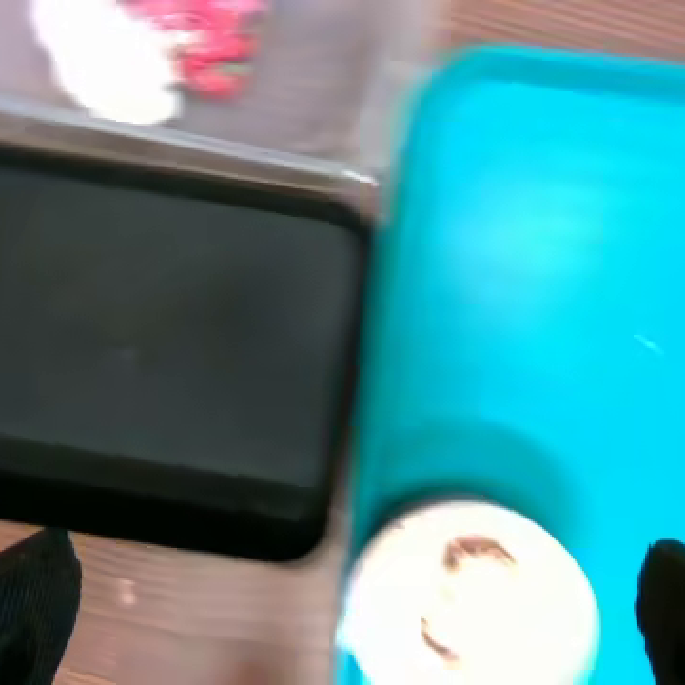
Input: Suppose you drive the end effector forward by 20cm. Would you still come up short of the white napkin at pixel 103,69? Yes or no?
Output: yes
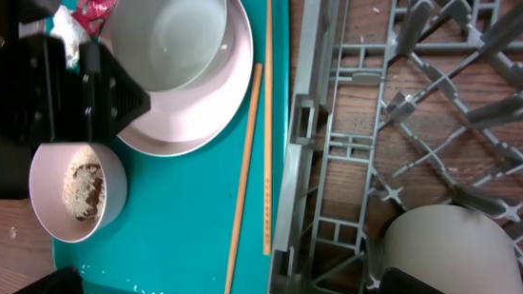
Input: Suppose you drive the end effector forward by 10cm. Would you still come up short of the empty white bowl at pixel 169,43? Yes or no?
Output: yes
